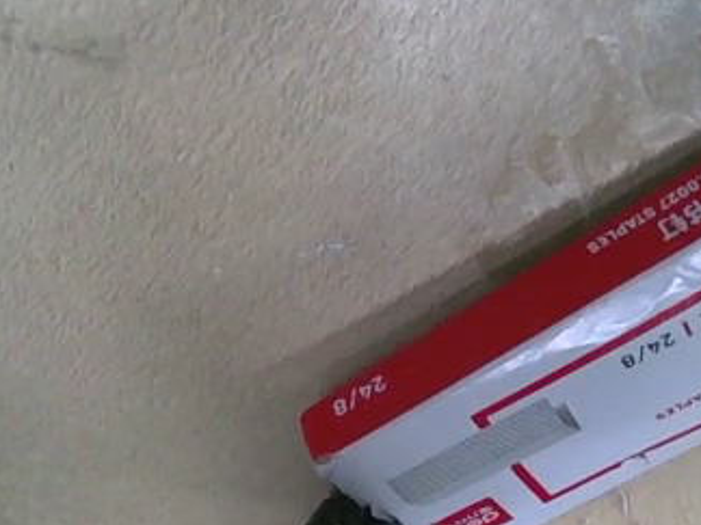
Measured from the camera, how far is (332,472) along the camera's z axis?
0.12 m

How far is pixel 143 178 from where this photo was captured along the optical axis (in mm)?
110

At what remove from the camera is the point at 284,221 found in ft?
0.38

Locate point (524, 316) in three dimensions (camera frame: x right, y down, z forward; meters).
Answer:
(0.022, 0.007, 0.117)

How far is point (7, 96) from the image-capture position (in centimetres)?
10.2

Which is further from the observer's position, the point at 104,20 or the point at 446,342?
the point at 446,342

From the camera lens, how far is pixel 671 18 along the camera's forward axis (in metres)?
0.11

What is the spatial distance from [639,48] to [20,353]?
0.09 metres

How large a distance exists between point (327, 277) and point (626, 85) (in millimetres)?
43

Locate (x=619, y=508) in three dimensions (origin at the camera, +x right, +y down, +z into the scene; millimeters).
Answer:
(48, 43, 158)

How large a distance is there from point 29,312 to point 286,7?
4.9cm

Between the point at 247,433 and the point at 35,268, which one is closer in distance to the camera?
the point at 35,268

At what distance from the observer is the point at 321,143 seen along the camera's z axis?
110 mm

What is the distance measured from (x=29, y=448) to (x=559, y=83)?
8.6cm

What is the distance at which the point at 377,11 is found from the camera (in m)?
0.10

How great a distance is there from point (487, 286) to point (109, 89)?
0.05m

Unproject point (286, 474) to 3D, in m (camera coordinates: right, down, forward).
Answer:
(-0.010, 0.032, 0.140)

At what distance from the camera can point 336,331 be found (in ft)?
0.41

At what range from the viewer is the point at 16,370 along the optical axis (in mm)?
122

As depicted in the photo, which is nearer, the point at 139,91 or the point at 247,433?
the point at 139,91
